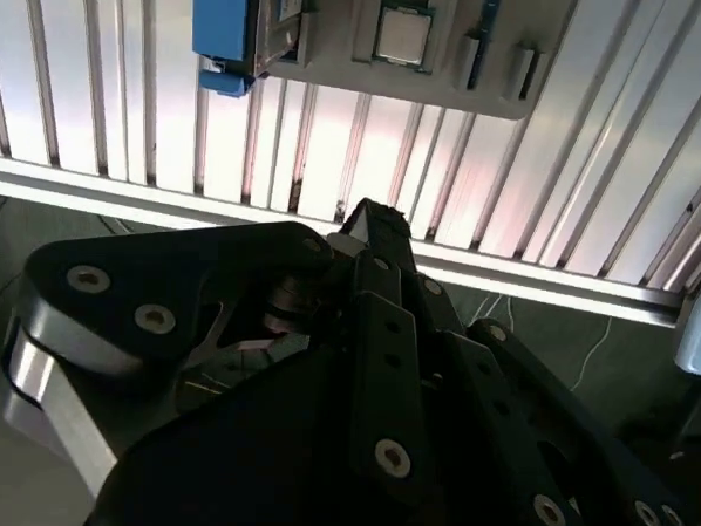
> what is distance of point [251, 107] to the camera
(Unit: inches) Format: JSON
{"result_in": 13.9}
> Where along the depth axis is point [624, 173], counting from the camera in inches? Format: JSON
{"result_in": 14.4}
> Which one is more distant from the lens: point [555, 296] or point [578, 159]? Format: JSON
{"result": "point [555, 296]"}
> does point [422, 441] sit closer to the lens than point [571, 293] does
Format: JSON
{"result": true}
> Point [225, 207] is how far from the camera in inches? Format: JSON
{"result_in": 15.5}
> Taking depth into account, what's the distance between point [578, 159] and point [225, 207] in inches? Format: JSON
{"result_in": 11.4}
